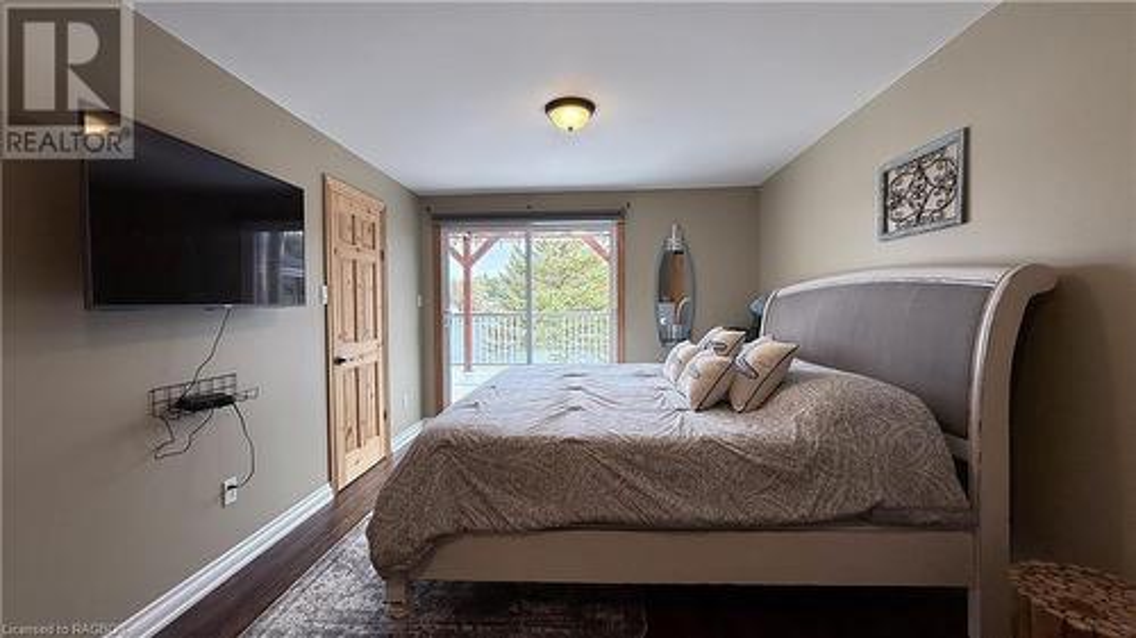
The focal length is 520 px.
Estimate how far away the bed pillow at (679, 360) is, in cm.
307.2
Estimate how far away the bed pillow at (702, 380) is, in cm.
228.9
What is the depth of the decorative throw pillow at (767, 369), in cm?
219.5
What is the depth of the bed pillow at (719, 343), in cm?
265.8
